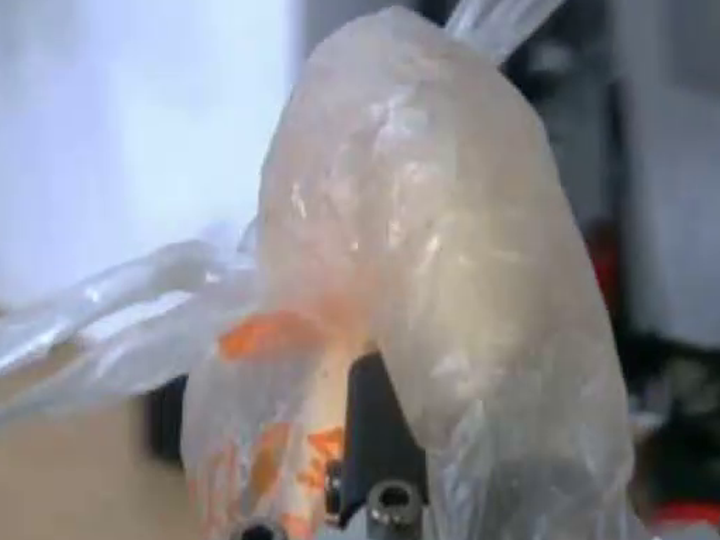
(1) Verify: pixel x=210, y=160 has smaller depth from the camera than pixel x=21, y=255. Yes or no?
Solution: yes
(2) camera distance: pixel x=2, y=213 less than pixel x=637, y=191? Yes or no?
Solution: yes
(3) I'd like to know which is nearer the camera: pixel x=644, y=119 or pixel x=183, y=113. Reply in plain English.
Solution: Closer: pixel x=183, y=113
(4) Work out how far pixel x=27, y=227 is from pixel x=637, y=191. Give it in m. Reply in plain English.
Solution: I get 2.478 m.
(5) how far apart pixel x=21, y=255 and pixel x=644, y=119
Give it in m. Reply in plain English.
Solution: About 2.452 m apart.
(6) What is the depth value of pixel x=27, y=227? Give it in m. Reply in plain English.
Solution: About 0.870 m from the camera.
